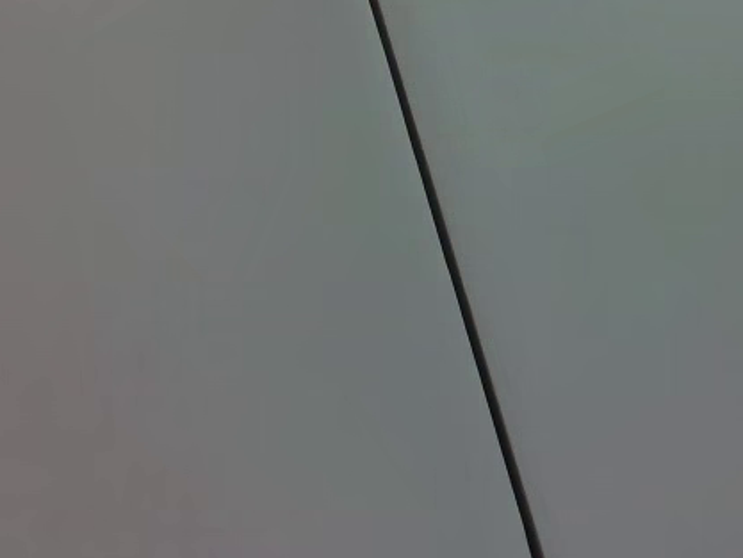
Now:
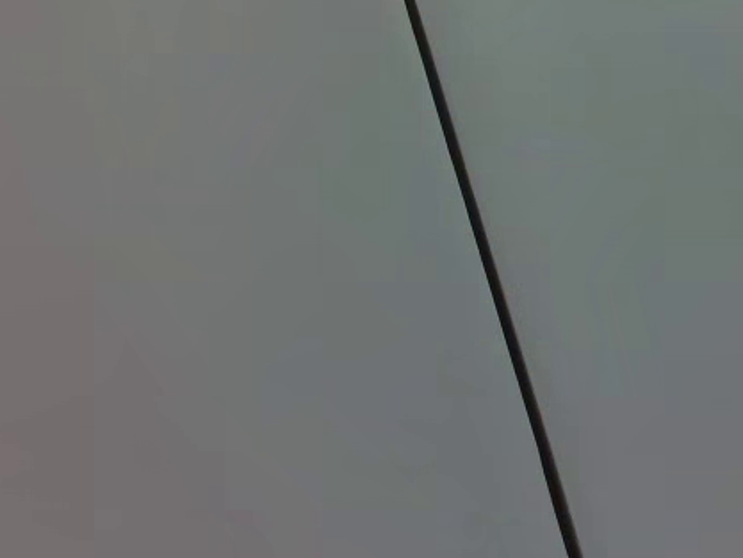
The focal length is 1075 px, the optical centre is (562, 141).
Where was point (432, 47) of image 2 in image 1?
[430, 165]
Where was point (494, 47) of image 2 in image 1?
[485, 166]
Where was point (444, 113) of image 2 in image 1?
[441, 224]
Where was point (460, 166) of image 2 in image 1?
[455, 272]
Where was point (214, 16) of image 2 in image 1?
[239, 139]
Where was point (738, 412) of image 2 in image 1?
[702, 495]
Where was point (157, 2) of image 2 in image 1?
[189, 127]
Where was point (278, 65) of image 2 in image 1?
[295, 182]
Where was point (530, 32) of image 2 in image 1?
[517, 153]
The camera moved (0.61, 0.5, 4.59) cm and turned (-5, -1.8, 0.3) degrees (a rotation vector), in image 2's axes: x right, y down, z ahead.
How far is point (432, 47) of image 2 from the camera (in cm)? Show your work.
Same point in image 1: (430, 165)
Lens distortion: small
Corrected for the turn = (430, 165) rotated by (5, 1.8, -0.3) degrees = (464, 72)
Shift in x = 464 - 432 = 32 px
Pixels from centre = 464 - 562 = -98 px
Depth = (focal length * move right - pixels from centre * move ahead) / shift = (1075 * 0.61 - (-98) * 4.59) / 32 = (655.75 - (-449.82)) / 32 = 1105.57 / 32 = 34.5 cm
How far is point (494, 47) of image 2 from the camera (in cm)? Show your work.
Same point in image 1: (485, 166)
Lens distortion: small
Corrected for the turn = (485, 166) rotated by (5, 1.8, -0.3) degrees = (519, 72)
Shift in x = 519 - 494 = 25 px
Pixels from centre = 519 - 562 = -43 px
Depth = (focal length * move right - pixels from centre * move ahead) / shift = (1075 * 0.61 - (-43) * 4.59) / 25 = (655.75 - (-197.37)) / 25 = 853.12 / 25 = 34.1 cm
